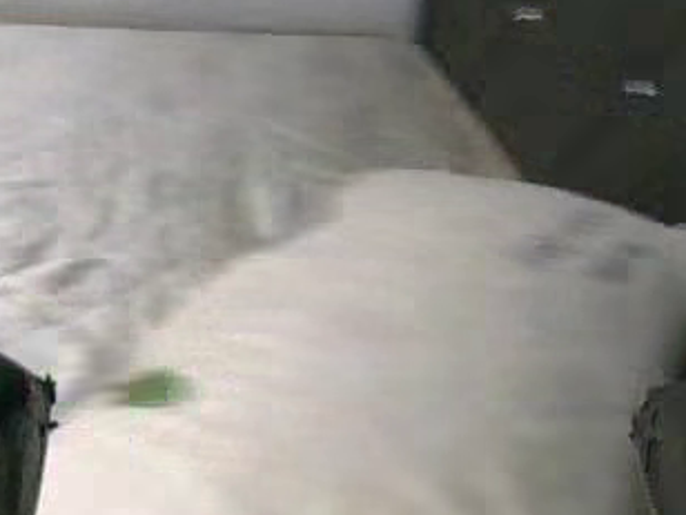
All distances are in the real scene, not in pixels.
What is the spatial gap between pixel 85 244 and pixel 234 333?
16.17 inches

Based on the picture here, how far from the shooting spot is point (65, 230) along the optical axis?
88.6cm

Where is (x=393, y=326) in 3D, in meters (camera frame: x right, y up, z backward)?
(0.027, -0.039, -0.513)

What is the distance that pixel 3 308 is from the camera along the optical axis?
0.762m

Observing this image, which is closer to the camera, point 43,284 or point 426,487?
point 426,487

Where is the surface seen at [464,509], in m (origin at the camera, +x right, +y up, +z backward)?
(0.056, -0.117, -0.418)

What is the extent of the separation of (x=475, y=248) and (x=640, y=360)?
4.83 inches

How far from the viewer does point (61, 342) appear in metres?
0.733

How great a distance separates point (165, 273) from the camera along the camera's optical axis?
84.2cm

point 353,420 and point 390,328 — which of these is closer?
point 353,420

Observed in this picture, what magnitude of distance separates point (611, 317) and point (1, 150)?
0.717 m

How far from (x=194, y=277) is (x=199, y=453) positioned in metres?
0.430

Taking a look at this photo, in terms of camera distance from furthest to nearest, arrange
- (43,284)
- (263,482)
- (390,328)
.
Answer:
(43,284), (390,328), (263,482)

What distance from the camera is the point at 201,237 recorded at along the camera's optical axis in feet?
2.971

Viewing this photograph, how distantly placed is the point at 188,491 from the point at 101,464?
52mm

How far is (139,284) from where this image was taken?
821mm

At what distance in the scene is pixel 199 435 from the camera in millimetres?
435

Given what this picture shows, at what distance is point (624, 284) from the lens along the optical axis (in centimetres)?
62.8

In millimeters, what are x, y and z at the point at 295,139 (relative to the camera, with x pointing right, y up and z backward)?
(-60, 141, -1132)

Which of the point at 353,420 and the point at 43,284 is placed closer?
the point at 353,420

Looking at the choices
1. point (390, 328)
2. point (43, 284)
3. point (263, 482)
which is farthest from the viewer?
point (43, 284)

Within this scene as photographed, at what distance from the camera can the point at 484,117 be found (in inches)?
47.42

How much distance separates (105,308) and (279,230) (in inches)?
8.69
